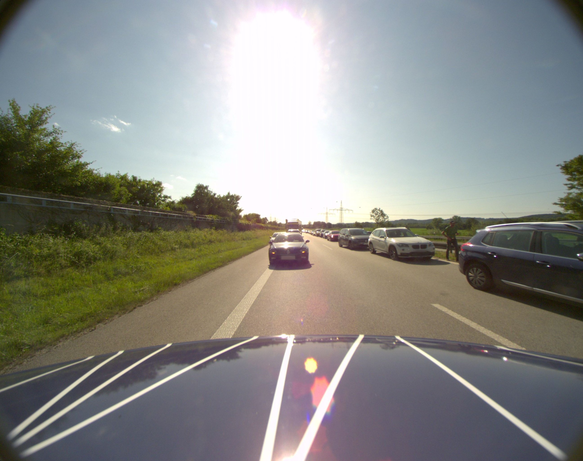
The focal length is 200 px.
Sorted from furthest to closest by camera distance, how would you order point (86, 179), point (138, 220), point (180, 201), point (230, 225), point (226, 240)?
1. point (230, 225)
2. point (180, 201)
3. point (226, 240)
4. point (138, 220)
5. point (86, 179)

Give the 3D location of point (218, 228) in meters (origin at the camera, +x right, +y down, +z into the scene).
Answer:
(-8.09, -0.51, 22.21)

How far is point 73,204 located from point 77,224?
2.68 feet

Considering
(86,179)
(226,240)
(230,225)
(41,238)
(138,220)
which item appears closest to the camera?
(41,238)

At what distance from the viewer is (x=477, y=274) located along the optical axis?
15.8 ft

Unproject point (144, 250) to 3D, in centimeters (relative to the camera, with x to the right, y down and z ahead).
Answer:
(-719, 85, 993)

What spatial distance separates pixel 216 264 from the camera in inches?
421

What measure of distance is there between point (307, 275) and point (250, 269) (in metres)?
2.95

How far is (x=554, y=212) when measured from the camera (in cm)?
1877

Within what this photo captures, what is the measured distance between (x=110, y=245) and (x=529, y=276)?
12951 mm

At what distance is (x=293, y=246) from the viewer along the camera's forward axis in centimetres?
927

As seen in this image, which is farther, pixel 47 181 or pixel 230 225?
pixel 230 225

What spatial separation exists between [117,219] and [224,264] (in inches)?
220

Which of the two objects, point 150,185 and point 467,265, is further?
point 150,185

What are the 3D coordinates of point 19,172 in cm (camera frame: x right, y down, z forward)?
(-933, -204, 698)

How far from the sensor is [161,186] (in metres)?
14.7

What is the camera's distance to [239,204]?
3181cm

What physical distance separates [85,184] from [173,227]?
5546mm

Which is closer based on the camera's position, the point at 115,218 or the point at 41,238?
the point at 41,238

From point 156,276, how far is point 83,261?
220 centimetres

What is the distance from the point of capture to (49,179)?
8147mm

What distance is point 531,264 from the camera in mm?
3774

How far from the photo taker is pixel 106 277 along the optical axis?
6.85 meters
